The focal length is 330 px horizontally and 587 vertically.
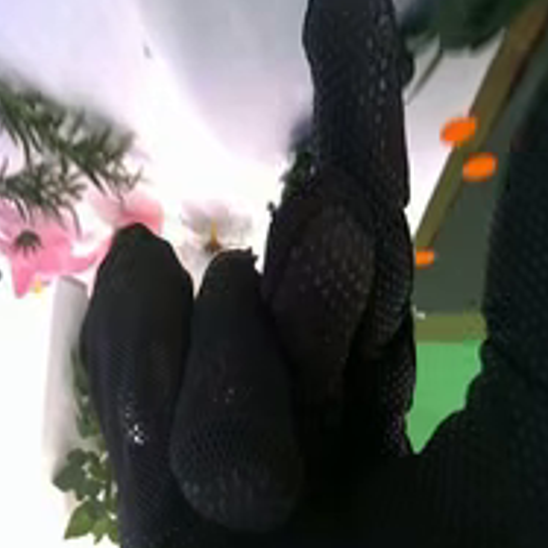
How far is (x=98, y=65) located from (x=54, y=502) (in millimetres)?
3290

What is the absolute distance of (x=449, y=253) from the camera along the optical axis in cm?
22.7

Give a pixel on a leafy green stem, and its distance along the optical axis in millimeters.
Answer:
[86, 479], 2803 millimeters

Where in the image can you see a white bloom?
(215, 227)

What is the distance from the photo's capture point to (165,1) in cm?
10.1

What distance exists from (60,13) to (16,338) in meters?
3.127

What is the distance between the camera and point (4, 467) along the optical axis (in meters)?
2.456

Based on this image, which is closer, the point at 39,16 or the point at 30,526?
the point at 39,16

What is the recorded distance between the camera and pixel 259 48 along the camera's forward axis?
0.113 meters

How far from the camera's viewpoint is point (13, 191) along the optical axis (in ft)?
0.508

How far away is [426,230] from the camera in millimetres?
200

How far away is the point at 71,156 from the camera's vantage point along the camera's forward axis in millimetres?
142

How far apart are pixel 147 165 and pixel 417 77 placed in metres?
0.122

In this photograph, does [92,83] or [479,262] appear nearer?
[92,83]

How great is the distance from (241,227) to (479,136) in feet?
0.429

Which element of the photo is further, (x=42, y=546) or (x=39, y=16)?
(x=42, y=546)

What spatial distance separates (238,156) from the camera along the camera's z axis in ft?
0.519

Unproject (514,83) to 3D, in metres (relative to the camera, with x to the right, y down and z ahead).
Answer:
(0.083, -0.037, 0.114)

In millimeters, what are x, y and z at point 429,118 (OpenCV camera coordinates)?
(61, -34, 130)
